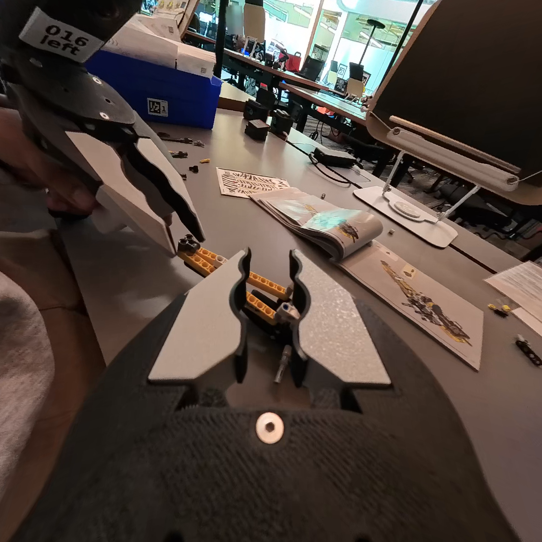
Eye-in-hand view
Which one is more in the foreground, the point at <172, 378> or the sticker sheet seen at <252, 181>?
point at <172, 378>
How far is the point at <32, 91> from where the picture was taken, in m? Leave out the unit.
0.142
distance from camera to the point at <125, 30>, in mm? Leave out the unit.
391
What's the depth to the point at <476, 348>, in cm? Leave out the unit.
26.1
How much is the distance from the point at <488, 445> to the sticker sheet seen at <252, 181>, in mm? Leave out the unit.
446
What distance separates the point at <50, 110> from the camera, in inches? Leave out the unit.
5.9
